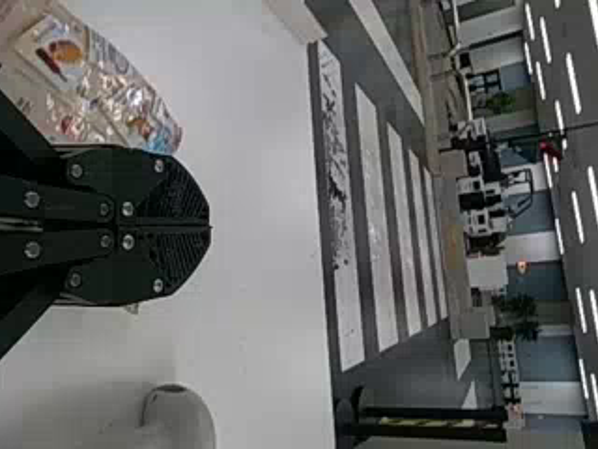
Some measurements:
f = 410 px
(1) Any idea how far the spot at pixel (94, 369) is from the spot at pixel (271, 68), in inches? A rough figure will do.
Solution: 18 inches
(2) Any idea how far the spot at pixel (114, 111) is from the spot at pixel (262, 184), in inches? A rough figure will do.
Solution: 11 inches
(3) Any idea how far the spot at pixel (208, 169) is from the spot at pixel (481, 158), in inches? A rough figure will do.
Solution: 390 inches
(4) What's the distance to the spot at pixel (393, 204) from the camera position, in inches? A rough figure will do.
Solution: 160 inches
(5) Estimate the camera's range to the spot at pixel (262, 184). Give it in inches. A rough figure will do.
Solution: 21 inches
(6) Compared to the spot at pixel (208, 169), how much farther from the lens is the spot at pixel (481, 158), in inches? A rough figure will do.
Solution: 345 inches
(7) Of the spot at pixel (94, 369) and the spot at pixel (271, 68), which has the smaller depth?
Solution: the spot at pixel (94, 369)
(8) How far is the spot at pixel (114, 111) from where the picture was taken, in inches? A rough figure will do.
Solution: 11 inches
